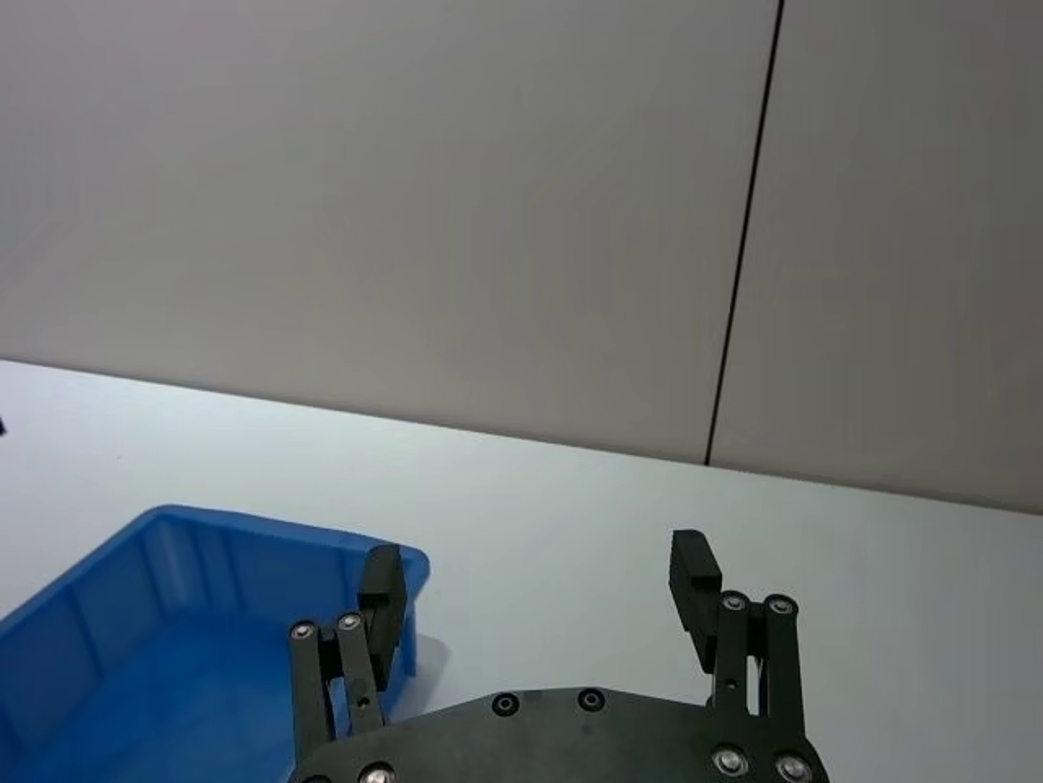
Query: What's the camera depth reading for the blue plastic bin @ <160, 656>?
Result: 364 millimeters
